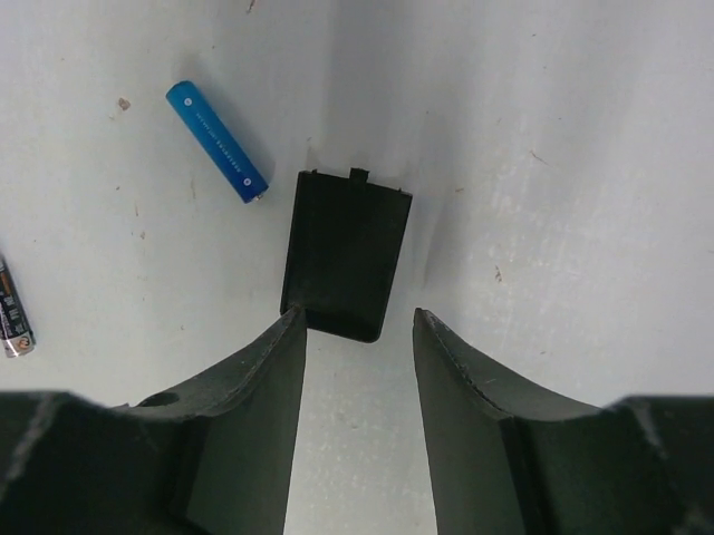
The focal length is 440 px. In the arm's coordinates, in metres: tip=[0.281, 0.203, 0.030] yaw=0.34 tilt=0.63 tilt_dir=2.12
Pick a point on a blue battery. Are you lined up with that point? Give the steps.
Blue battery: pixel (184, 97)
Where the gripper would land if lowered vertically: (363, 308)
Gap right in the image ≈ -0.056 m
Gap up in the image ≈ 0.073 m
Image right, in the arm's axes = (cos(yaw), sin(yaw)) = (cos(0.34), sin(0.34)) = (0.943, 0.333)
Image up, in the arm's axes = (-sin(yaw), cos(yaw)) = (-0.333, 0.943)
Move = gap right · image right + gap up · image up = -0.056 · (0.943, 0.333) + 0.073 · (-0.333, 0.943) = (-0.077, 0.050) m
New position = tip + move = (0.281, 0.203) + (-0.077, 0.050) = (0.204, 0.253) m
Distance to move = √((-0.077)² + 0.050²) = 0.092 m
Lined up (within 0.02 m)? 0.092 ≥ 0.02, so no
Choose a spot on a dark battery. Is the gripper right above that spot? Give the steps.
Dark battery: pixel (16, 333)
Where the gripper would land if lowered vertically: (363, 308)
Gap right in the image ≈ -0.149 m
Gap up in the image ≈ -0.017 m
Image right, in the arm's axes = (cos(yaw), sin(yaw)) = (cos(0.34), sin(0.34)) = (0.943, 0.333)
Image up, in the arm's axes = (-sin(yaw), cos(yaw)) = (-0.333, 0.943)
Move = gap right · image right + gap up · image up = -0.149 · (0.943, 0.333) + (-0.017) · (-0.333, 0.943) = (-0.135, -0.066) m
New position = tip + move = (0.281, 0.203) + (-0.135, -0.066) = (0.146, 0.137) m
Distance to move = √((-0.135)² + (-0.066)²) = 0.150 m
Lined up (within 0.02 m)? 0.150 ≥ 0.02, so no
